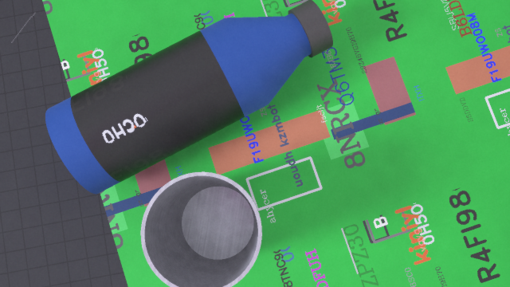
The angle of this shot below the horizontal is 84 deg.
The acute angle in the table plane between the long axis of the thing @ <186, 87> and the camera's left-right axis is 28 deg.
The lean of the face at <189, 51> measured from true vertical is 62 deg.
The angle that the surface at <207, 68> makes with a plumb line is 88 deg.
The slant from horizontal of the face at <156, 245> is 89 deg.
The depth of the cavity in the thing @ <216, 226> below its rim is 0.076 m.
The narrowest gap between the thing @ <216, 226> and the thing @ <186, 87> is 0.021 m.
